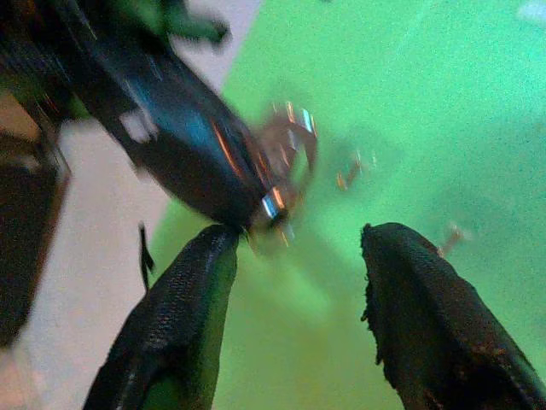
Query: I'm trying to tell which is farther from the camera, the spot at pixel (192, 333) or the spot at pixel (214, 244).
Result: the spot at pixel (214, 244)
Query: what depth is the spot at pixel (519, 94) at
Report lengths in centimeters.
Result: 19.7 centimetres
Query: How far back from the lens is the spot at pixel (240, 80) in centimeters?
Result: 34.9 centimetres
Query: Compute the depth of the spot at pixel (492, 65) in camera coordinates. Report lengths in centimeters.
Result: 20.6 centimetres
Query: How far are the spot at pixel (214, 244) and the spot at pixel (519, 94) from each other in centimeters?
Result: 20.8 centimetres
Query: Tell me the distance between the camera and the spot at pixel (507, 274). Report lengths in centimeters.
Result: 19.8 centimetres
